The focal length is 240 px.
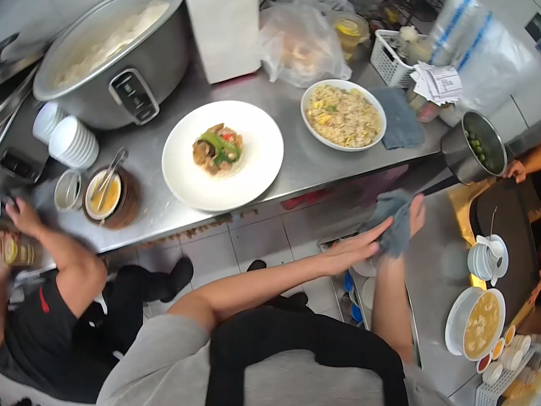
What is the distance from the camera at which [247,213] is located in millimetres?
1312

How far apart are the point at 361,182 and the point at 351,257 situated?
580 millimetres

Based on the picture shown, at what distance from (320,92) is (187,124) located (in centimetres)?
31.9

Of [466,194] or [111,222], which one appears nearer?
[111,222]

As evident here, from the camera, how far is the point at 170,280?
3.410 ft

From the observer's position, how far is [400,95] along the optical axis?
1.812ft

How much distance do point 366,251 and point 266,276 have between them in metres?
0.152

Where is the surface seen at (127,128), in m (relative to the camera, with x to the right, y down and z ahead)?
(-0.401, -0.210, 0.561)

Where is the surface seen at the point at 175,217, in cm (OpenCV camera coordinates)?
(-20.8, 3.1, 49.4)

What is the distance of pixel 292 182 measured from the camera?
540 millimetres

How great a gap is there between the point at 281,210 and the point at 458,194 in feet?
2.969

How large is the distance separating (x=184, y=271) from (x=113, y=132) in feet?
2.817

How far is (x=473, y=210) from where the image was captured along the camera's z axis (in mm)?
484

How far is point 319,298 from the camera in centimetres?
111.9

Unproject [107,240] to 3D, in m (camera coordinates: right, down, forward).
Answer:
(-0.389, 0.085, 0.470)

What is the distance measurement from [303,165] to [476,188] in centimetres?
52.0

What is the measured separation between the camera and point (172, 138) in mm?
482

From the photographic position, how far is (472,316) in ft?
1.180

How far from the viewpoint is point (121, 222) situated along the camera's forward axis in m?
0.457
